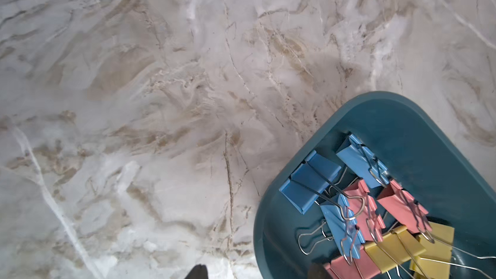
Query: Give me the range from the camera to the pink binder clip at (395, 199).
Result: The depth is 198 millimetres.
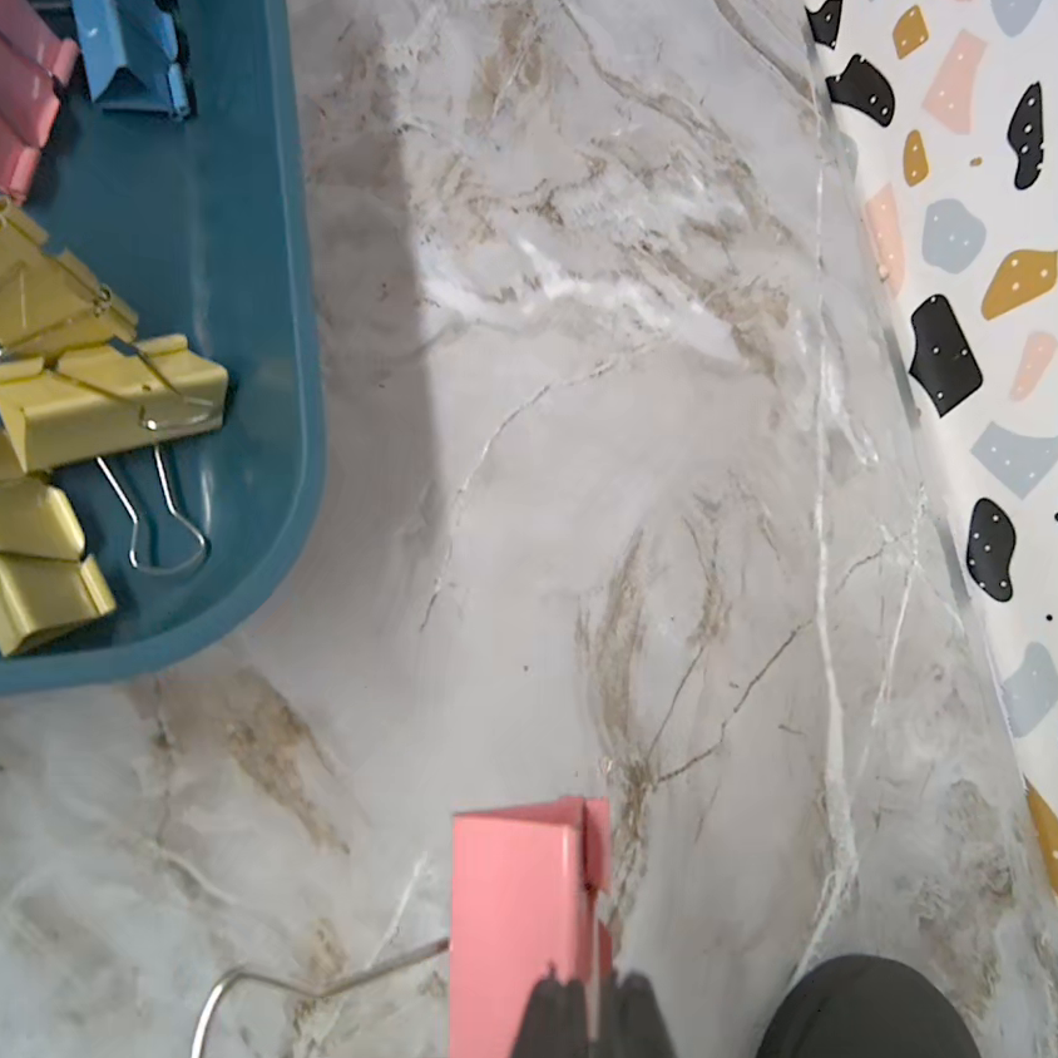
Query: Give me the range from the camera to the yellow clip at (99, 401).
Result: The depth is 210 millimetres.
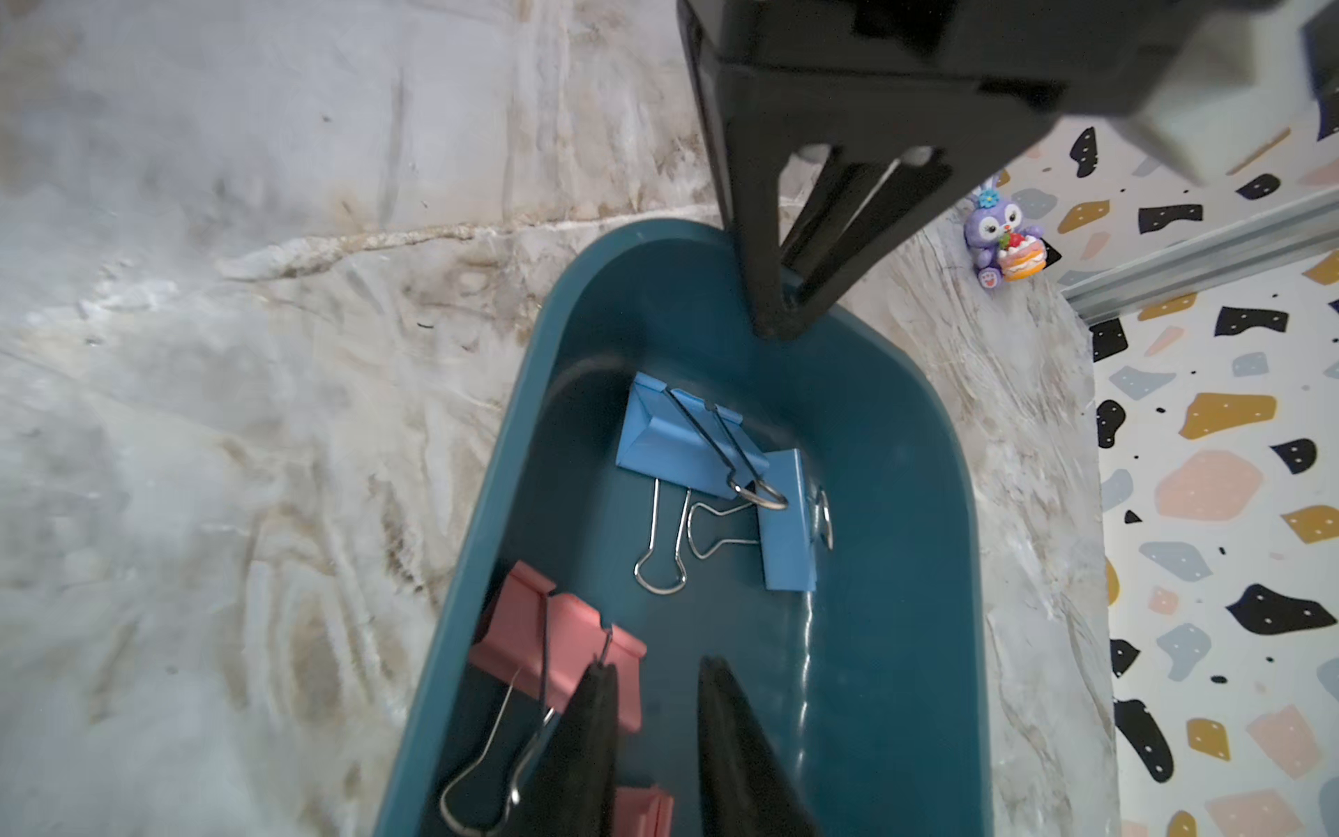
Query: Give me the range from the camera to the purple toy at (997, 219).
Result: The depth is 346 millimetres.
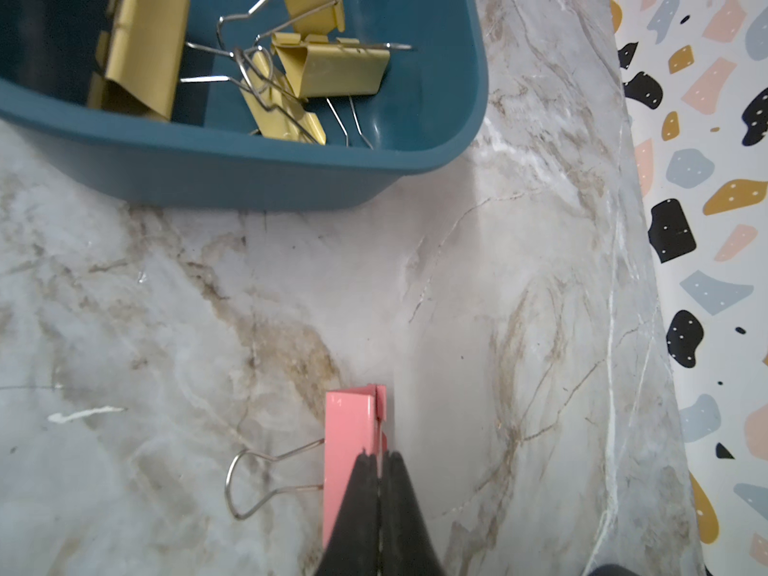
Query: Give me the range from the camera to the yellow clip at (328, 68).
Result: The depth is 149 millimetres.
